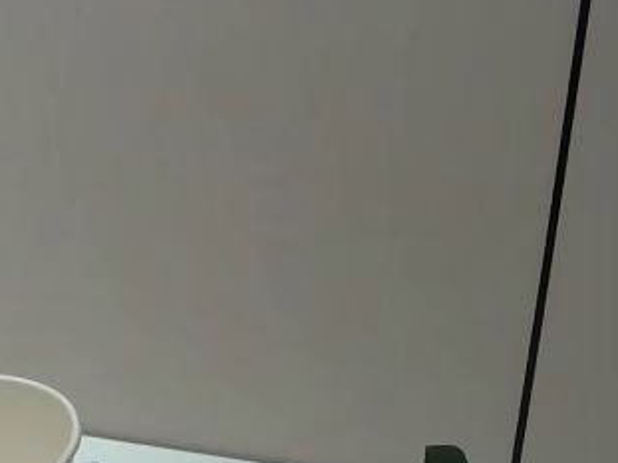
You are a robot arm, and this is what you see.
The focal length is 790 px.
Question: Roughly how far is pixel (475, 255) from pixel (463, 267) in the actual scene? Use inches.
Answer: about 0.3 inches

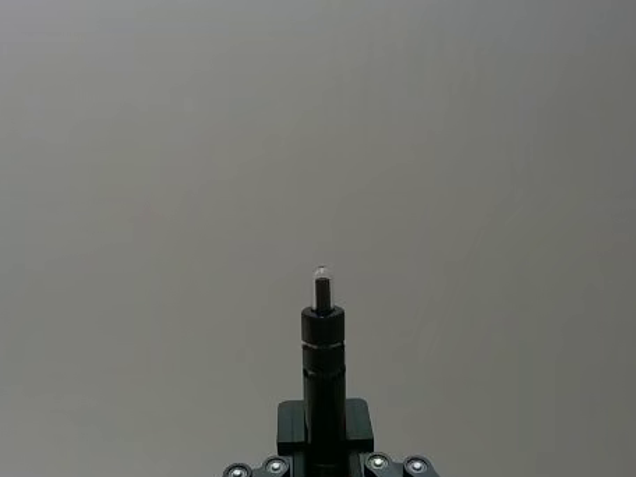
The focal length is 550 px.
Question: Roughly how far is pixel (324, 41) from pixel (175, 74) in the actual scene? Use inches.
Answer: about 4.1 inches

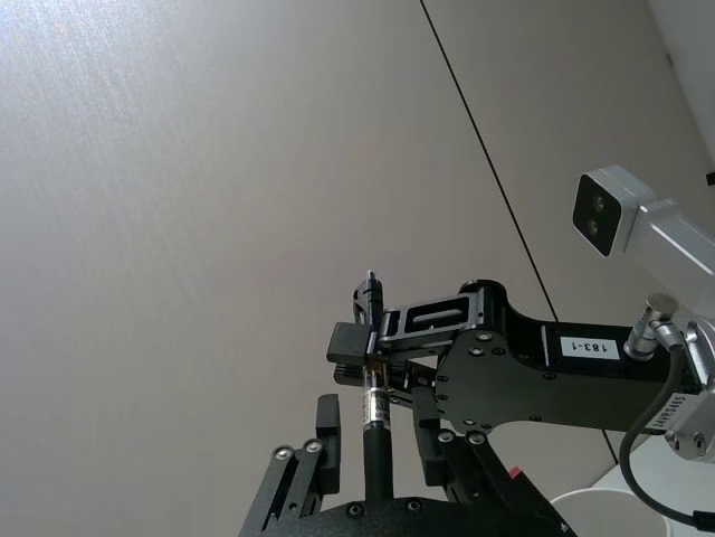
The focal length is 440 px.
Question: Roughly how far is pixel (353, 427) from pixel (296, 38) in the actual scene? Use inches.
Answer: about 16.0 inches

